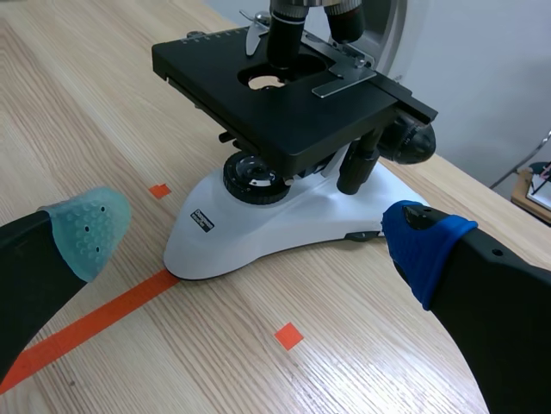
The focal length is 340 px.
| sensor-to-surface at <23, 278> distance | 79 millimetres. |
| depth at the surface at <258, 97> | 213 millimetres. |
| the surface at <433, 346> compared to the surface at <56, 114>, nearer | The surface at <433, 346>. |
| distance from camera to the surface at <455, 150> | 1385 millimetres. |
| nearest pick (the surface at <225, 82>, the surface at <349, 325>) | The surface at <225, 82>. |
